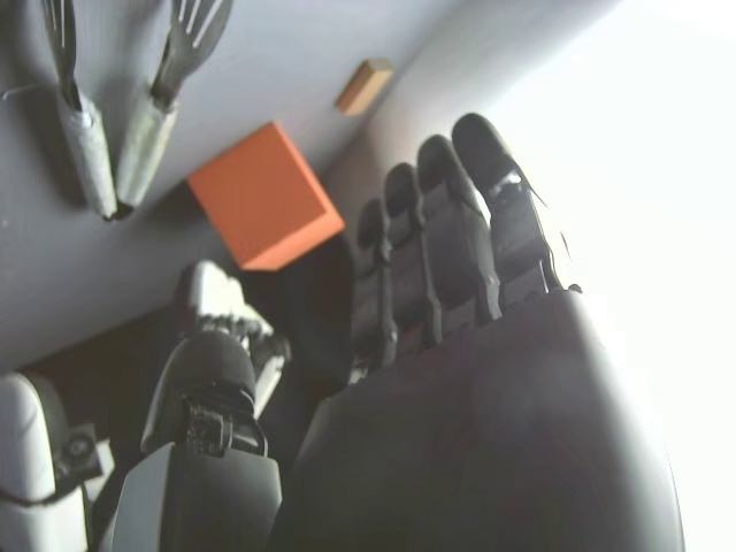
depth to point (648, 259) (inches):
16
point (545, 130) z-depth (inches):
15
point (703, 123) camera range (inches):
13
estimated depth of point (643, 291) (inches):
17
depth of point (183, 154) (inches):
13
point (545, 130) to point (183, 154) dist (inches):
13
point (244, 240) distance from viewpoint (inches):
14
